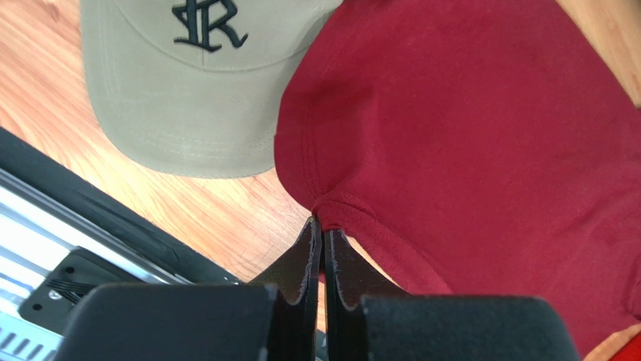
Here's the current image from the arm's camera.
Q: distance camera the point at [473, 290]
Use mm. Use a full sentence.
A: The distance between the lens and the point at [473, 290] is 373 mm.
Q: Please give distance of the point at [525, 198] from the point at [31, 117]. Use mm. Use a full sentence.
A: The direct distance between the point at [525, 198] and the point at [31, 117] works out to 449 mm.
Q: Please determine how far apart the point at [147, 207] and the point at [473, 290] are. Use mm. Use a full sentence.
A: A straight line from the point at [147, 207] to the point at [473, 290] would be 350 mm long.
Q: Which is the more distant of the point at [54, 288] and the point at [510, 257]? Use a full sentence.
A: In this photo, of the point at [54, 288] and the point at [510, 257], the more distant one is the point at [510, 257].
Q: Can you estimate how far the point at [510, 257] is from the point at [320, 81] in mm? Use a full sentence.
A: distance from the point at [320, 81] to the point at [510, 257] is roughly 294 mm
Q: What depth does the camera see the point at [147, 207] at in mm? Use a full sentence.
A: Looking through the camera, the point at [147, 207] is about 267 mm away.
